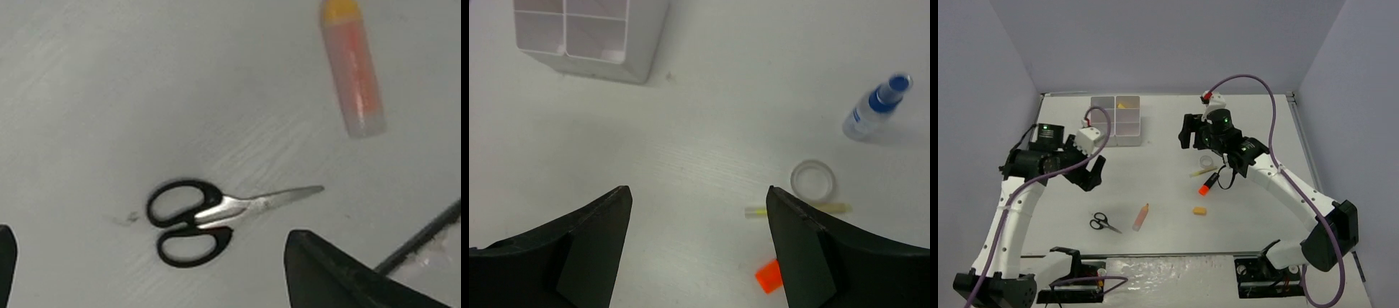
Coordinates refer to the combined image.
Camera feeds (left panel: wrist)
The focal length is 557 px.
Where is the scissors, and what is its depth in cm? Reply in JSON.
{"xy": [205, 219], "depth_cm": 36.7}
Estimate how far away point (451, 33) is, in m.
0.346
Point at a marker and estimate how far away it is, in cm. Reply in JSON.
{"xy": [351, 60], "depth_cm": 34.6}
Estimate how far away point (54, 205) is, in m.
0.366
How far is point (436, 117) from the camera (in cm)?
35.7
